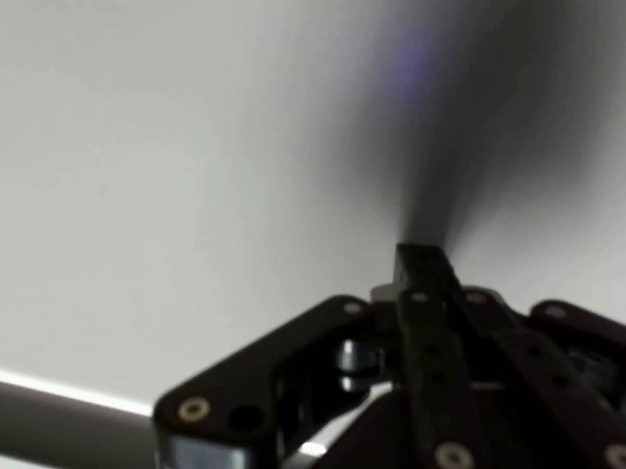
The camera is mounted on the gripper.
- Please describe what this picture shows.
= A dark mechanical gripper with visible screws is positioned against a plain, pale grey surface on which a dark, blurred shadow or reflection appears.
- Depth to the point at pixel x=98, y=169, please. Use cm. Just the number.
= 18.9
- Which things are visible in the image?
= A black gripper and a plain pale surface.
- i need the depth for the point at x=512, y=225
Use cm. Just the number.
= 18.7
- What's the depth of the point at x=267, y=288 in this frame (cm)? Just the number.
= 20.0
